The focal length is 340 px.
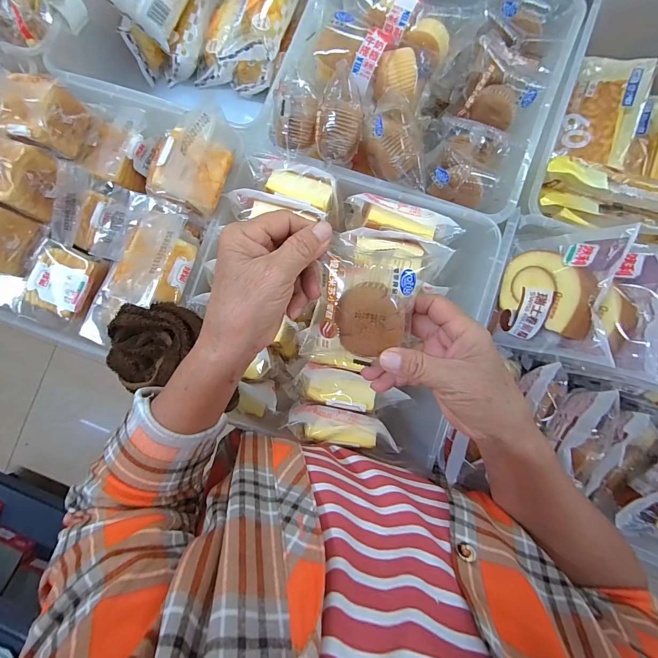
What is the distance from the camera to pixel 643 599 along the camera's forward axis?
0.857 feet

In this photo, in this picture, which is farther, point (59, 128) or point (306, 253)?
point (59, 128)

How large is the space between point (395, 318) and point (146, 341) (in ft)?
0.804

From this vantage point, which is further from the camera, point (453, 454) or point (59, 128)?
point (59, 128)

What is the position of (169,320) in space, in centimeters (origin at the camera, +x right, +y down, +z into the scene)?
(-14.9, -0.9, 31.4)

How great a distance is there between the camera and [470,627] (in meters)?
0.187

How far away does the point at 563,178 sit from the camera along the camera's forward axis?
0.356m

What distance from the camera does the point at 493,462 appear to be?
0.269m

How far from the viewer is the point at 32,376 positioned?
130.9 centimetres

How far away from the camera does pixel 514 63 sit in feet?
1.125

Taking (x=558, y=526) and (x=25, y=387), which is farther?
(x=25, y=387)

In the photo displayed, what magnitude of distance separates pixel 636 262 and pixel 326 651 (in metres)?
0.368

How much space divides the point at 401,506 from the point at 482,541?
54 mm

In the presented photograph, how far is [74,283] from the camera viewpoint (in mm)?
362

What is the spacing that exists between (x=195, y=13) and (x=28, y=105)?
261 mm

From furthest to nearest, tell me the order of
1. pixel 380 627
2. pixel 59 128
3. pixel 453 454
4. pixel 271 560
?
pixel 59 128 > pixel 453 454 > pixel 271 560 > pixel 380 627

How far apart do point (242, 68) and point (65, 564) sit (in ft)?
1.851

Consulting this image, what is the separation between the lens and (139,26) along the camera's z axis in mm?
406

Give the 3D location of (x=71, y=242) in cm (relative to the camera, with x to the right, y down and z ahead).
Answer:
(-28.9, -9.8, 36.5)

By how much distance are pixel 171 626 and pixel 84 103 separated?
47.0 centimetres

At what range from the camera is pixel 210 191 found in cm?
34.0

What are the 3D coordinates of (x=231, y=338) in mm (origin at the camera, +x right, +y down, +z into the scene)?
(-62, 5, 213)

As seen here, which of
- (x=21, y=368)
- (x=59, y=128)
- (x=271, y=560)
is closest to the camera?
(x=271, y=560)
